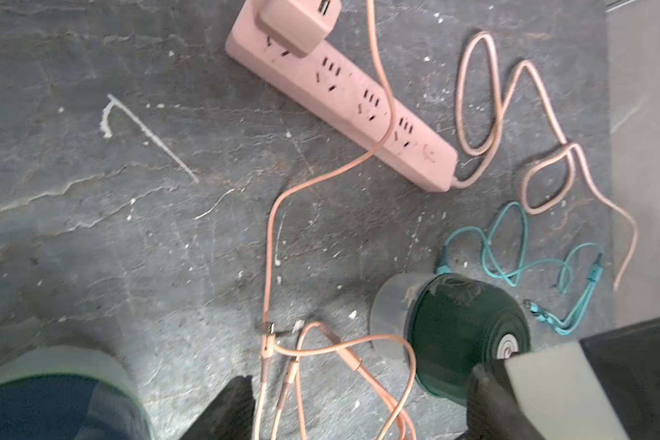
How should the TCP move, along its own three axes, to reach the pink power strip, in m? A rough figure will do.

Left 0.03 metres, up 0.04 metres, forward 0.22 metres

